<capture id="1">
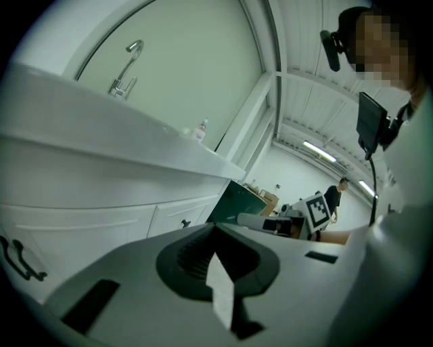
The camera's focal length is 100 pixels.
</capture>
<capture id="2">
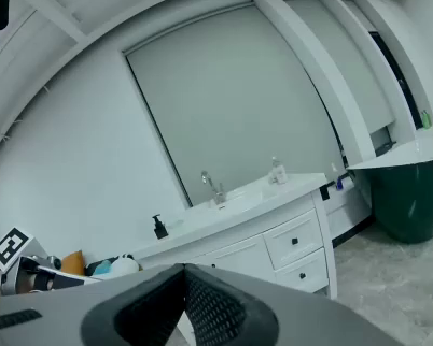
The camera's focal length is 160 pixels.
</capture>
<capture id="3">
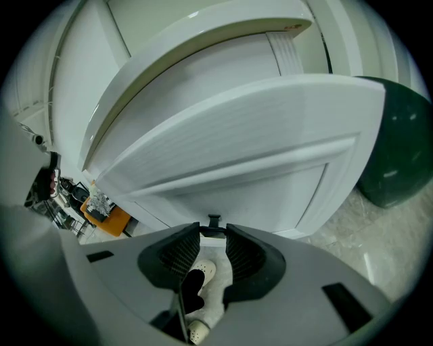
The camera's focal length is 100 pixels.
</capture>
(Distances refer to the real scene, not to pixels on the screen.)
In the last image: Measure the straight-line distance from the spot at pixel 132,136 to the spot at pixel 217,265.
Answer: About 0.686 m
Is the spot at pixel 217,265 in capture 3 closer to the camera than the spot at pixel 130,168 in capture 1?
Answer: No
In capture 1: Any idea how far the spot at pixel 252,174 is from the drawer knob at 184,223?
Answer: About 3.267 m
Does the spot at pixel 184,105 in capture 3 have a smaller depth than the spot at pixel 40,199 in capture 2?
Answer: Yes
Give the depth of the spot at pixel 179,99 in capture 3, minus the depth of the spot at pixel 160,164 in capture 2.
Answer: -1.041 m
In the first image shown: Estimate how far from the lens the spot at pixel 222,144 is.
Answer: About 1.451 m
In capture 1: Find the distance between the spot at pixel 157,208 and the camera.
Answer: About 0.193 m
